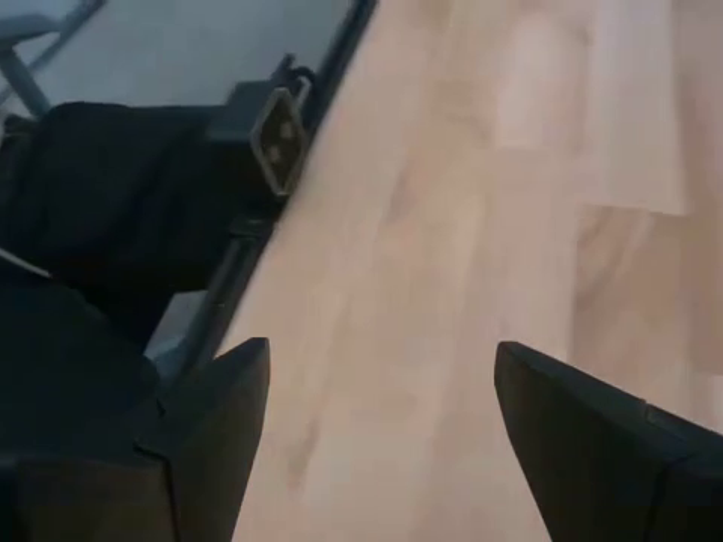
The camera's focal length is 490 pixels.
Which is further off, pixel (651, 125) or pixel (660, 261)? Reply in plain English.

Pixel (651, 125) is further.

How far is pixel (274, 92) to pixel (651, 125)? Reply in plain English.

~19.9 centimeters

Looking from the camera, how much further away is pixel (405, 100) than pixel (274, 92)? Reply in plain English.

Just about 6.6 centimeters.

Report the depth value at pixel (564, 307). Reply in plain English.

The depth is 21.4 centimeters.

How far from pixel (430, 375) is pixel (660, 261)? Reply in plain English.

Approximately 11.6 centimeters.

how far away is pixel (277, 515) from the camera in this shot
Reply in plain English.

The camera is 18.2 centimeters from pixel (277, 515).

